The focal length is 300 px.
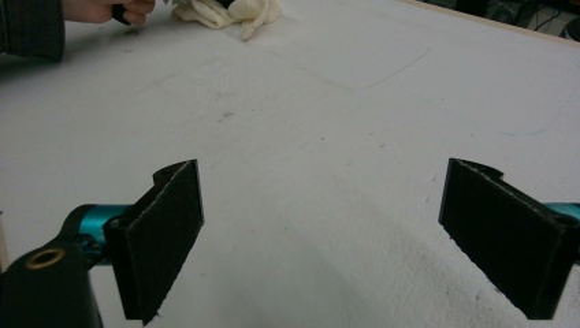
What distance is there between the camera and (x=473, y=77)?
282 millimetres

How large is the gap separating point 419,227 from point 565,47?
315mm

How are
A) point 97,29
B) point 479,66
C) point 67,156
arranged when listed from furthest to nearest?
1. point 97,29
2. point 479,66
3. point 67,156

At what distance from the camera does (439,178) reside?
0.19 m

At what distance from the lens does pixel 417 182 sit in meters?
0.19

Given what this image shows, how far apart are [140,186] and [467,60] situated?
32.6cm

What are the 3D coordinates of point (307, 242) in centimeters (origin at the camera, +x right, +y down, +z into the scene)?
(1.0, 4.4, 16.4)

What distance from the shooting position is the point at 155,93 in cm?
27.6

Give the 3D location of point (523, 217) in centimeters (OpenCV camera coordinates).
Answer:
(5.5, 1.3, 6.9)

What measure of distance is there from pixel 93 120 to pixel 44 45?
0.13 metres

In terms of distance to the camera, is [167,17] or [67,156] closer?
[67,156]

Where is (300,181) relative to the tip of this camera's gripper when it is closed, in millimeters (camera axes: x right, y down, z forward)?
(-2, 5, 83)

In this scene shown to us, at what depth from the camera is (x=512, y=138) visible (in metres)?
0.22

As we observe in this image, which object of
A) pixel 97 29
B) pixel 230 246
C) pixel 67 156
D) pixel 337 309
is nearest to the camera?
pixel 337 309

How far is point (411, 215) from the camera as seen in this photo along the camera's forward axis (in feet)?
0.57

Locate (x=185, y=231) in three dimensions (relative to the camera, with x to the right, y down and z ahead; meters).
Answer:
(-0.031, 0.020, 0.088)

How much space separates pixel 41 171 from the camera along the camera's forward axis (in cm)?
21.0

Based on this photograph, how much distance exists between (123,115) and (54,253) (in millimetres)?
226

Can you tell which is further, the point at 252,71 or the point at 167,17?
the point at 167,17

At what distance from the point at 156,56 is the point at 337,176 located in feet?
0.85

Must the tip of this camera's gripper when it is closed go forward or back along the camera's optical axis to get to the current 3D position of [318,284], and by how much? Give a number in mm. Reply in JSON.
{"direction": "forward", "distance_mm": 34}

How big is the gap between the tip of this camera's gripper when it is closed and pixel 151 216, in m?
0.06

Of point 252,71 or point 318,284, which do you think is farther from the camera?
point 252,71

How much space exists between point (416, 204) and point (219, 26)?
328 mm

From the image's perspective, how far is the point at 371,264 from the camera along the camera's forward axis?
6.04 inches

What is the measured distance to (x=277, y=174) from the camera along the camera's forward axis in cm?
20.0

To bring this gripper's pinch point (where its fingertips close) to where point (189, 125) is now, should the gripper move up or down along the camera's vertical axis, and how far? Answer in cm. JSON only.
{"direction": "up", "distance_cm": 3.8}
